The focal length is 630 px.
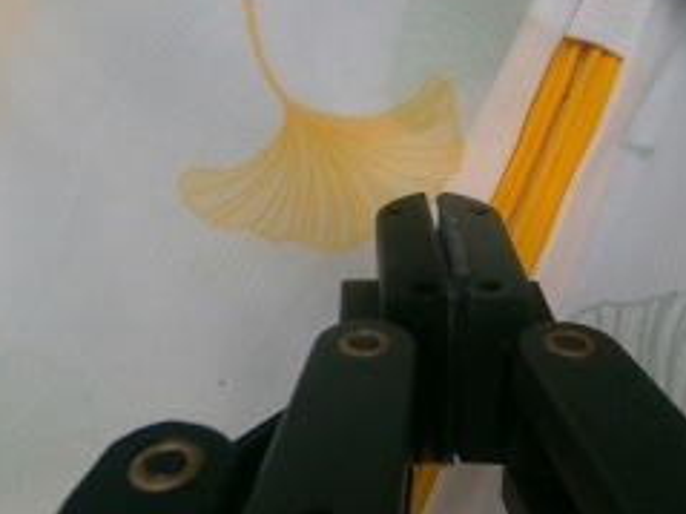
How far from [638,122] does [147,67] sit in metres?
0.099

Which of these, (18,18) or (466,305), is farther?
(18,18)

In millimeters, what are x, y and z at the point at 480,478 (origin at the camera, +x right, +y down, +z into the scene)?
(22, 35, 96)

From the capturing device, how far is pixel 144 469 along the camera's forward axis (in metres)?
0.060

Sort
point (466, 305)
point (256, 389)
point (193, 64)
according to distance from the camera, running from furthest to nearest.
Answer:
point (193, 64) > point (256, 389) > point (466, 305)

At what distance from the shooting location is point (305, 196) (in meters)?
0.116

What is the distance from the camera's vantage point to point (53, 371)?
4.44 inches

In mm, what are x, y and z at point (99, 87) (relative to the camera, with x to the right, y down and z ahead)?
(-49, -34, 130)

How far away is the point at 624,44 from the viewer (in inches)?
4.82

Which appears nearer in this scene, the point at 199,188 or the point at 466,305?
the point at 466,305

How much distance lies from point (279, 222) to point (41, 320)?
4.6 cm

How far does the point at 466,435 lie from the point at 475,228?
30 mm

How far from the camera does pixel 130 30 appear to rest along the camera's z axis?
133mm

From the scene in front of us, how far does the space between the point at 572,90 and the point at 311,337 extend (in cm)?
7.0

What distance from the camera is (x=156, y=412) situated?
10.8 cm

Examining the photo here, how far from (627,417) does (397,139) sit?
0.073 meters

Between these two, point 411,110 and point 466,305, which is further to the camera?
point 411,110

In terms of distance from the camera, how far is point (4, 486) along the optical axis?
4.24 inches

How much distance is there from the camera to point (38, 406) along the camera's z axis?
111 mm

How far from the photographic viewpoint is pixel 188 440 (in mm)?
63

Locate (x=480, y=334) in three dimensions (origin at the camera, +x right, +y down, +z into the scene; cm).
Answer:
(1.7, 0.9, 7.5)

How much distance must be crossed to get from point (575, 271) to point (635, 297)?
1.2 centimetres

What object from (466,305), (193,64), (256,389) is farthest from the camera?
(193,64)
